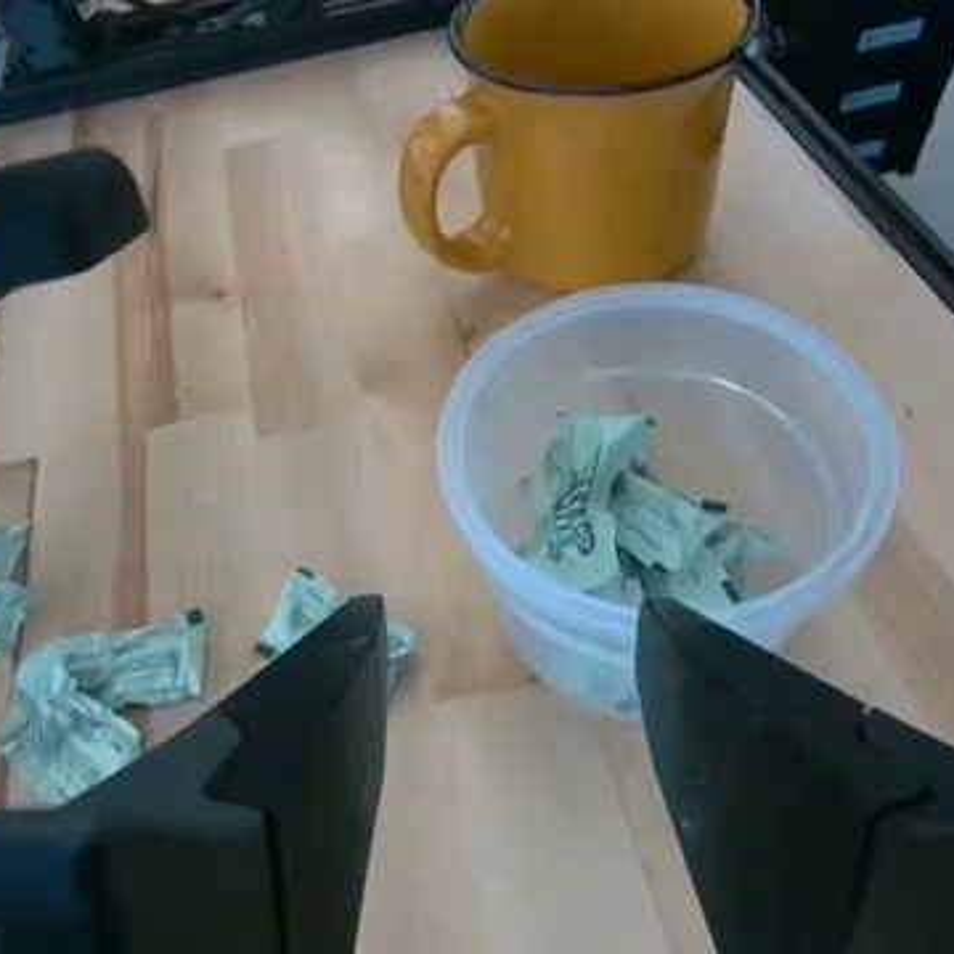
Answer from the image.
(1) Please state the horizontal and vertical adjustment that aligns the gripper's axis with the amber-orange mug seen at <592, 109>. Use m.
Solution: Aligning the claw with the amber-orange mug seen at <592, 109> in the gripper's own frame takes 0.042m to the right and 0.076m up.
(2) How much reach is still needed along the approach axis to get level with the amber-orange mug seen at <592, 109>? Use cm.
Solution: The approach-axis offset between the TCP and the amber-orange mug seen at <592, 109> is 21.8cm.
